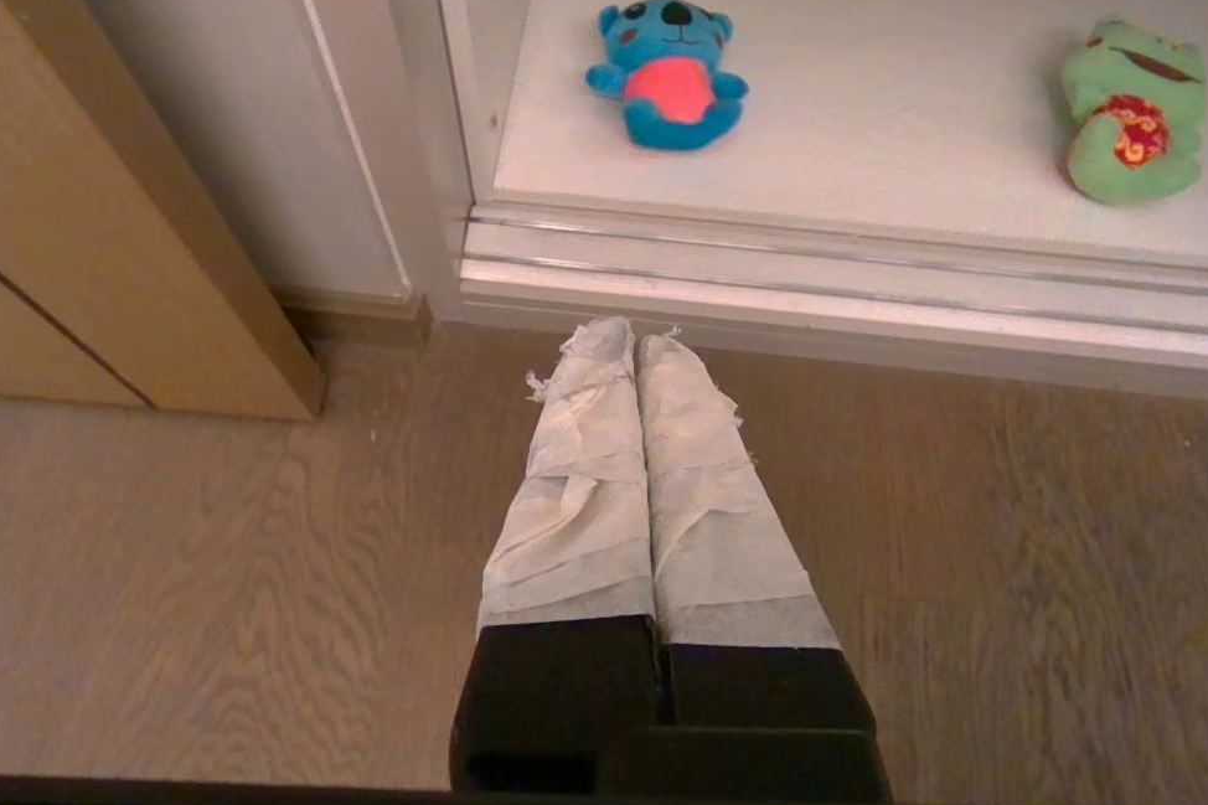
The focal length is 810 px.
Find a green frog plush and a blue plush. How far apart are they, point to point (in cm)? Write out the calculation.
Green frog plush: pixel (1136, 73), depth ≈ 74.3 cm
Blue plush: pixel (667, 36), depth ≈ 76.6 cm
Gap in the image plane ≈ 43.7 cm
Depth gap = 76.6 − 74.3 = 2.3 cm
Total distance = √(gap in the image plane² + depth gap²) = √(43.7² + 2.3²) = 43.8 cm
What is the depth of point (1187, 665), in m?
0.68
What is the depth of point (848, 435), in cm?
77.1
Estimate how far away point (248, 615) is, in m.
0.71
